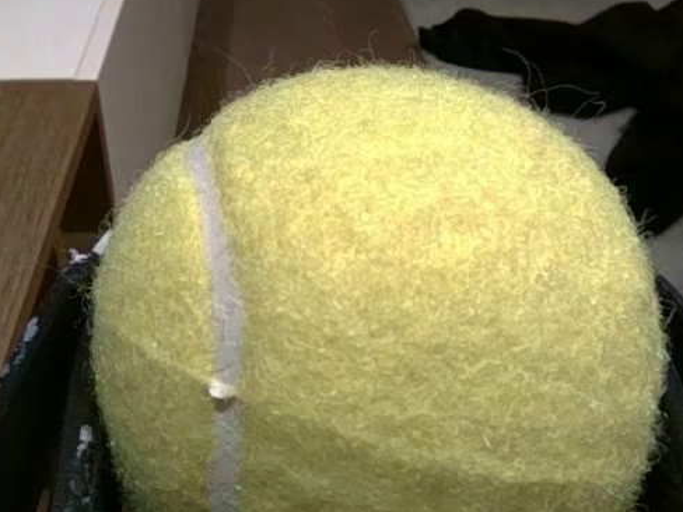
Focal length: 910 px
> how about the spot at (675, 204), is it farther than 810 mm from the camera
yep
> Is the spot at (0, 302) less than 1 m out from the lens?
yep
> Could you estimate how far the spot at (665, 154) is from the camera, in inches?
53.3
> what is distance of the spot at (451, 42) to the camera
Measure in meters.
1.676
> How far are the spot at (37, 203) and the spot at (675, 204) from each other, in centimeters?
96.1
